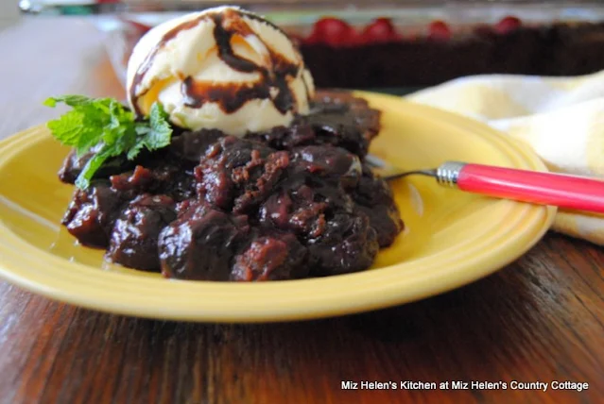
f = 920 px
the mint sprig at (107, 130) width:
4.2cm
width of the dessert on plate at (226, 159) in scene:
11.8cm
object length the scoop of vanilla ice cream at (219, 73):
6.6cm
the red cherry at (332, 32) range from camera:
48.0cm
approx. length of the red cherry at (332, 32):
2.3cm
